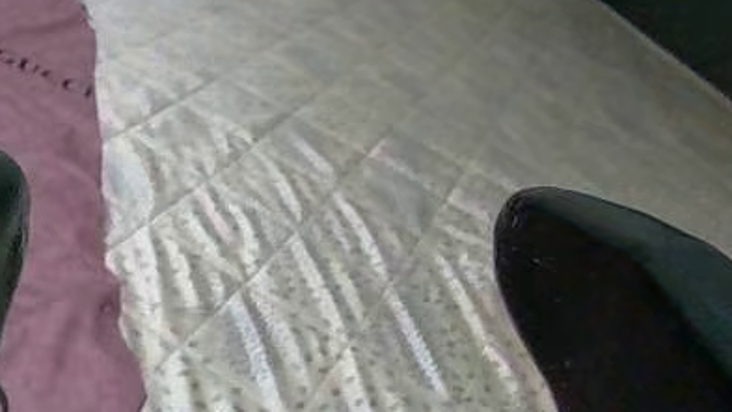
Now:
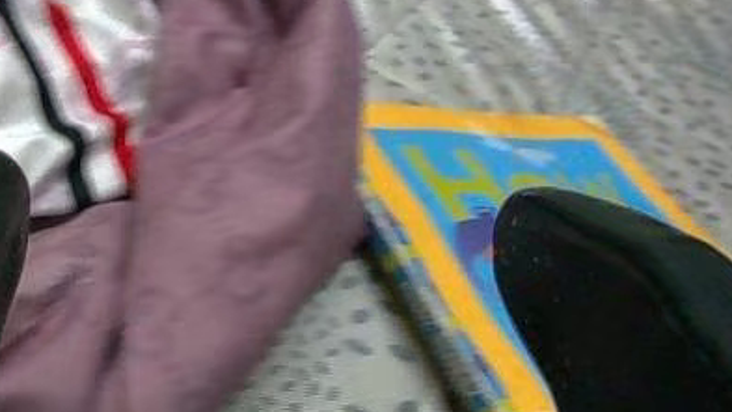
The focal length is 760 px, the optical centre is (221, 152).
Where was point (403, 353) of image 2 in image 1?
out of view
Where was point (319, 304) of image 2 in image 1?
out of view
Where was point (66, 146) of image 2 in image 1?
out of view
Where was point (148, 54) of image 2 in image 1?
out of view
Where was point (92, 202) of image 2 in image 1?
out of view
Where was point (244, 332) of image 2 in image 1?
out of view
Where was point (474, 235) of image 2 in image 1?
out of view
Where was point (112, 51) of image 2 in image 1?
out of view
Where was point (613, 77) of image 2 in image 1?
out of view
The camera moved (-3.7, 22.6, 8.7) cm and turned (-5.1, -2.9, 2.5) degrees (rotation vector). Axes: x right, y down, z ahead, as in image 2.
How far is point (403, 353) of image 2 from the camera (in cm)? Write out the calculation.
Same point in image 1: out of view, so can't triangulate
Depth by eye ~ 23.5 cm
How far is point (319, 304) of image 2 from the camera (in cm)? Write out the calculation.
Same point in image 1: out of view, so can't triangulate
Depth by eye ~ 24.0 cm
